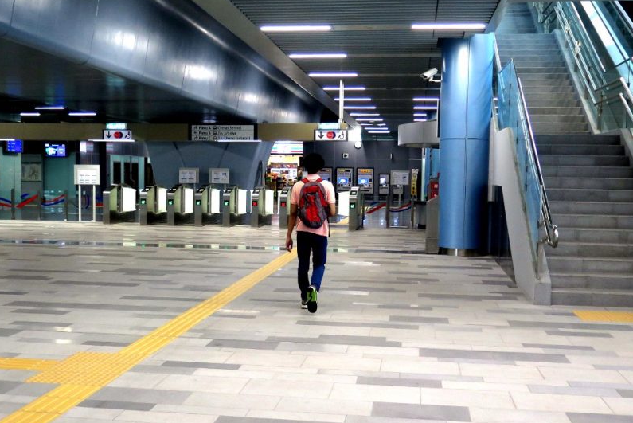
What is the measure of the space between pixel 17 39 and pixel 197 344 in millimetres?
5113

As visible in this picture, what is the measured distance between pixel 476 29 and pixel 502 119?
1.53 metres

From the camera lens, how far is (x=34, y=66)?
36.7ft

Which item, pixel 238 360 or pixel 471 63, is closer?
pixel 238 360

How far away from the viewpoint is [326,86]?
19.1 meters

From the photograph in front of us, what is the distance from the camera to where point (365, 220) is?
82.0 feet

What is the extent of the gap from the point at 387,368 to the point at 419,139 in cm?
1077

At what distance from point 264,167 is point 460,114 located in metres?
14.8

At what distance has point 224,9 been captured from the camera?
9996mm

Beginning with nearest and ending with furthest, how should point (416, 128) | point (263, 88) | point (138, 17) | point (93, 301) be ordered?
point (93, 301) < point (138, 17) < point (416, 128) < point (263, 88)

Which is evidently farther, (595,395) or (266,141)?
(266,141)

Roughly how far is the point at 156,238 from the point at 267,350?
11.0m

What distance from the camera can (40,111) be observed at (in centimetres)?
2340

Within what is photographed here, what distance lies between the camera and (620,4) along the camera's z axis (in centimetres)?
1361

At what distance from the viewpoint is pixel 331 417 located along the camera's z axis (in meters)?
4.00

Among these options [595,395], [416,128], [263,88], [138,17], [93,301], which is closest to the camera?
[595,395]

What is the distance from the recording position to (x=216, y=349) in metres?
5.58

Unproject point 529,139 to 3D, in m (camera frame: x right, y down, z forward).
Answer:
(2.74, -0.92, 9.07)

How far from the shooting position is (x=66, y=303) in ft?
24.6

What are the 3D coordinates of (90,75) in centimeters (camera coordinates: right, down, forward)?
(-387, -233, 1208)

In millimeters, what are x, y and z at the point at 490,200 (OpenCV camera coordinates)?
(3008, -192, 12214)

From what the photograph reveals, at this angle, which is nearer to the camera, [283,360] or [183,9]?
[283,360]

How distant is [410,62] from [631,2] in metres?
4.35
